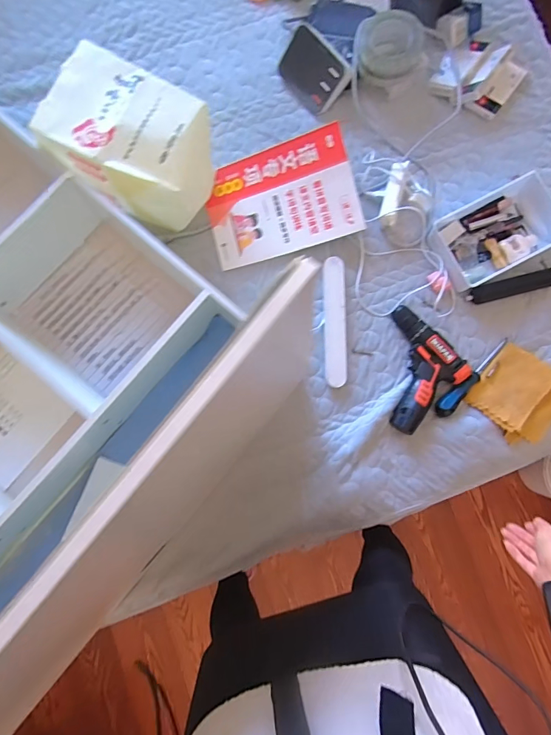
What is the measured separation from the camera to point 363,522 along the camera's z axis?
2.357 feet

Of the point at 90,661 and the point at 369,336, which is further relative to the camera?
the point at 90,661

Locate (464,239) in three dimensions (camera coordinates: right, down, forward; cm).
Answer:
(36.8, -25.0, 77.9)

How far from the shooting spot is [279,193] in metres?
0.796

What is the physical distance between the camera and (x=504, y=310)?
0.776 meters

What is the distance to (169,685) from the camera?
108.0 cm

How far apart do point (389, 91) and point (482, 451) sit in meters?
0.755

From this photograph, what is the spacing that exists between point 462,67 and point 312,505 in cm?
91.5

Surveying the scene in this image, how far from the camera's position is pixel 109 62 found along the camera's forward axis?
0.659 metres

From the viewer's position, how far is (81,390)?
0.706 m

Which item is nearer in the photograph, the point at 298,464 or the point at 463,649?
the point at 298,464

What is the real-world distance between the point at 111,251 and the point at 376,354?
0.574m

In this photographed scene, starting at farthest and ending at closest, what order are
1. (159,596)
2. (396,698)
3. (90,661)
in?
(90,661), (159,596), (396,698)

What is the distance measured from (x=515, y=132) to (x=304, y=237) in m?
0.492

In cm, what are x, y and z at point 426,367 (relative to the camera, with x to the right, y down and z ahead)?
(28.5, -0.1, 75.2)

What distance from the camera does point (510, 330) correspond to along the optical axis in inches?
30.54

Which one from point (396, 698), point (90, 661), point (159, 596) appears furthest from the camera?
point (90, 661)

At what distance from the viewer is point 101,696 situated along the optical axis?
1.066m

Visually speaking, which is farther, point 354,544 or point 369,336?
point 354,544

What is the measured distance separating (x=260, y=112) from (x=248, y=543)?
86.6 cm

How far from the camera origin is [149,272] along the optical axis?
0.792m

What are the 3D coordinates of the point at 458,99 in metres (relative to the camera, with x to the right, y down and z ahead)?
(0.364, -0.533, 0.796)

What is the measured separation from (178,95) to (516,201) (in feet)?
2.194
